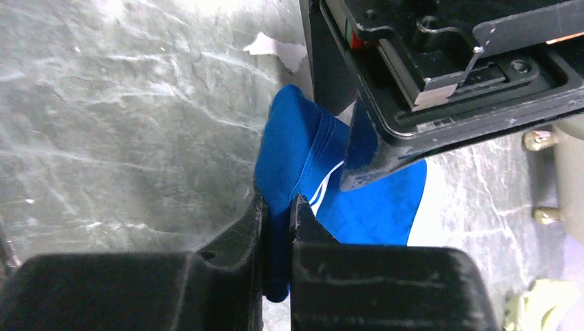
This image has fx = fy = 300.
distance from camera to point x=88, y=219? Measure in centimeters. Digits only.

11

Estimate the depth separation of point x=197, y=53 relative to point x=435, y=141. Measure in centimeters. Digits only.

6

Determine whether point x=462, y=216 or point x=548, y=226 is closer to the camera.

point x=462, y=216

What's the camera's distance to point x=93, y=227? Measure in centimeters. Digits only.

11

